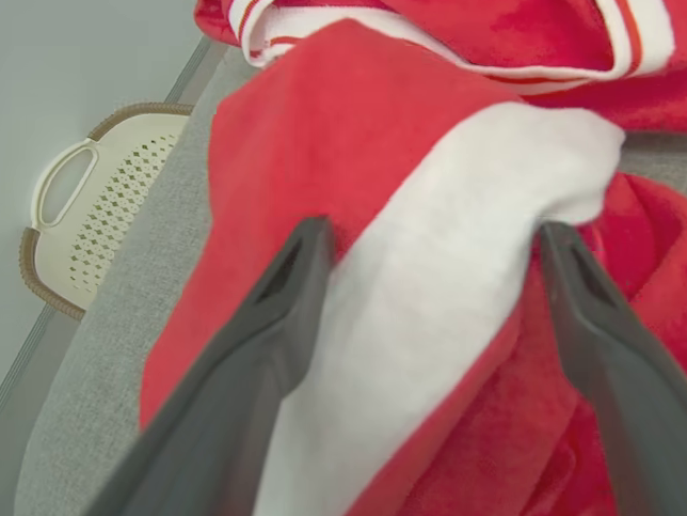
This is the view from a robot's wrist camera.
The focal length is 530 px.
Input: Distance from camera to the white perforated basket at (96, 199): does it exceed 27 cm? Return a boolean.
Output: true
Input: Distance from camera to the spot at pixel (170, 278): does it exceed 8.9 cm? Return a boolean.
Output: true
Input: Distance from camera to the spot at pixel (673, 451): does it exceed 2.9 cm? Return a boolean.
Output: true
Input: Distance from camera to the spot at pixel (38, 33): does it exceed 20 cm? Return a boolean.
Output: true
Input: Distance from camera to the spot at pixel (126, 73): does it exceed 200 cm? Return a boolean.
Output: false
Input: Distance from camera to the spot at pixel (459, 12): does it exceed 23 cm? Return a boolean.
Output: false
